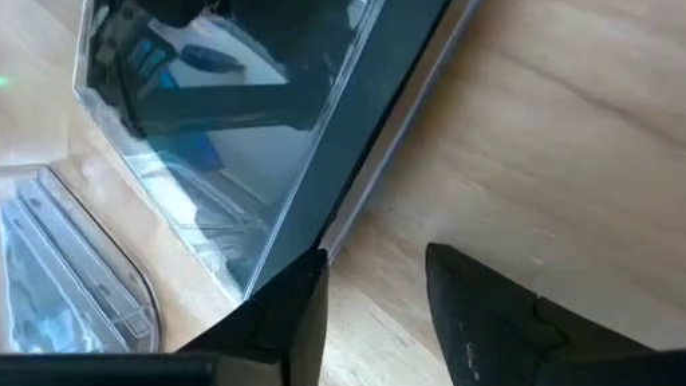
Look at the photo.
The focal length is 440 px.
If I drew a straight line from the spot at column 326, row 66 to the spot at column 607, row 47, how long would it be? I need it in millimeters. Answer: 61 mm
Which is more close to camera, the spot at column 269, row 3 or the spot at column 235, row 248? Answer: the spot at column 269, row 3
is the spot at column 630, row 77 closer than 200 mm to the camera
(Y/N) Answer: Y
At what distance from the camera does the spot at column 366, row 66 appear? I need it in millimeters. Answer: 101 mm
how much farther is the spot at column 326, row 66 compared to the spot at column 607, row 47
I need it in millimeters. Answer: 33 mm
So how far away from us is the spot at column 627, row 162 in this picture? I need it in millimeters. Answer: 78 mm
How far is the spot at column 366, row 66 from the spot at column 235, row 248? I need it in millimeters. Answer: 80 mm
